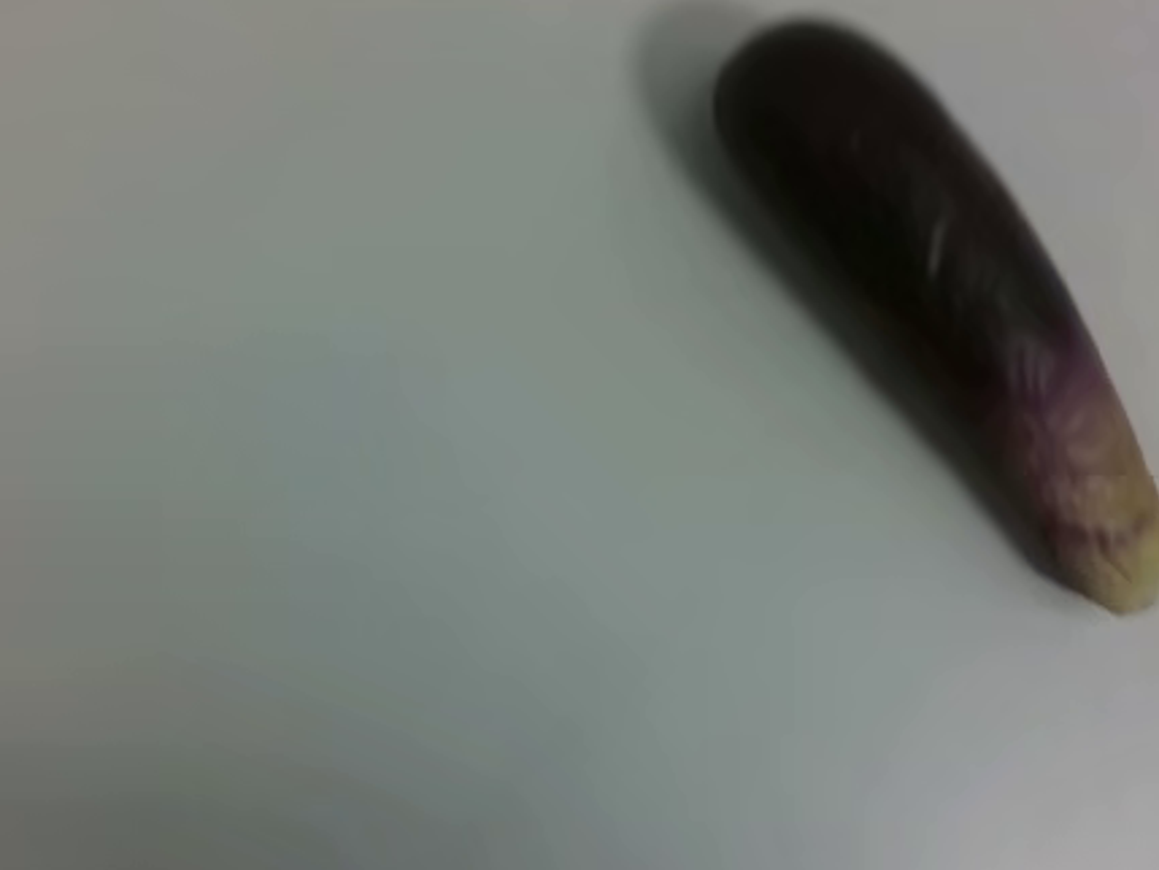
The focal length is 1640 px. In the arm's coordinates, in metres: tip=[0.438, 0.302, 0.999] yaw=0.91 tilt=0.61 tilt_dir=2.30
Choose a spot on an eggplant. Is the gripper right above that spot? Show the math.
Eggplant: at (938, 298)
Where the gripper would land: (390, 773)
Gap right in the picture ~ 0.114 m
Gap up in the picture ~ 0.096 m
Picture right, in the arm's axes = (cos(yaw), sin(yaw)) = (cos(0.91), sin(0.91)) = (0.614, 0.790)
Picture up, in the arm's axes = (-sin(yaw), cos(yaw)) = (-0.790, 0.614)
Move = gap right * picture right + gap up * picture up = 0.114 * (0.614, 0.790) + 0.096 * (-0.790, 0.614) = (-0.006, 0.149) m
Target = tip + move = (0.438, 0.302) + (-0.006, 0.149) = (0.432, 0.451) m
Distance to move = sqrt((-0.006)**2 + 0.149**2) = 0.149 m
Lined up (within 0.02 m)? 0.149 >= 0.02, so no
